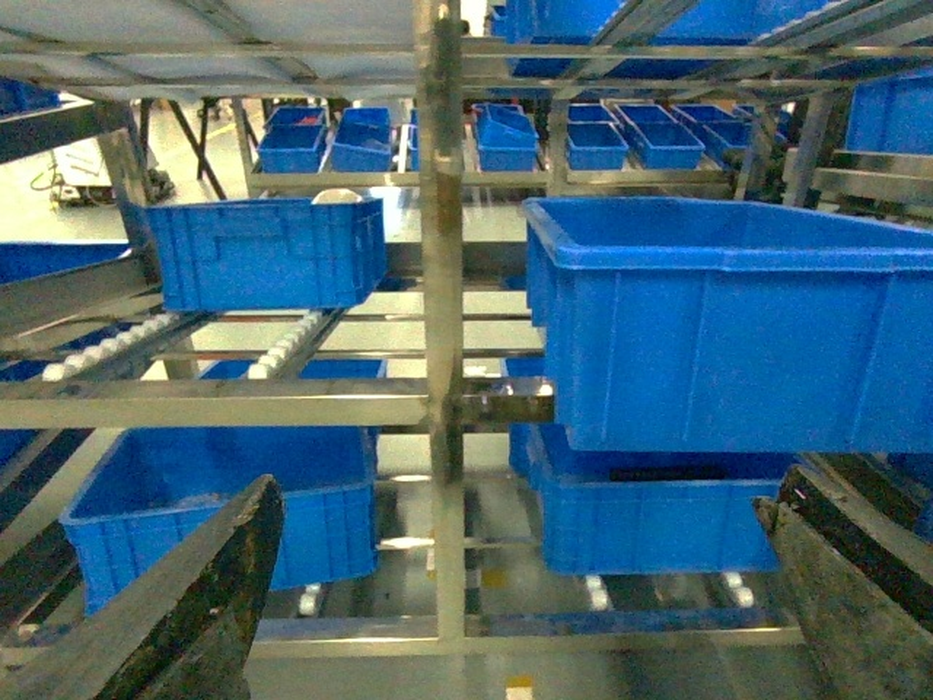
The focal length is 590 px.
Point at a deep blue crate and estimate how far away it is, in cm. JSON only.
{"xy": [254, 254], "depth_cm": 87.7}
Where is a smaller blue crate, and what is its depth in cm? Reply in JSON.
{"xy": [161, 481], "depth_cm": 106.9}
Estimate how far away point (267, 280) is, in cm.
89.1
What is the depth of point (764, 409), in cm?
47.2
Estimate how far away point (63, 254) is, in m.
1.272
